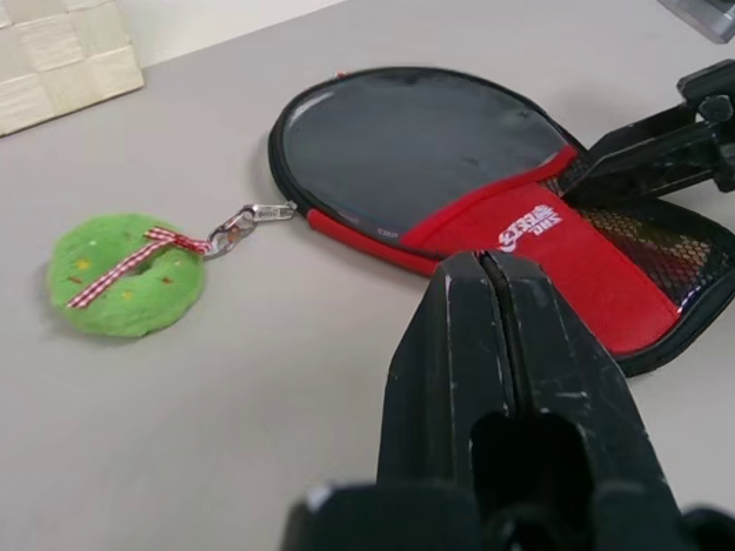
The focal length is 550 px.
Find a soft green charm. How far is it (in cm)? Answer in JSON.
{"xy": [152, 295], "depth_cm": 21.6}
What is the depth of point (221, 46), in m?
0.430
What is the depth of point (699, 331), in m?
0.218
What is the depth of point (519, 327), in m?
0.069
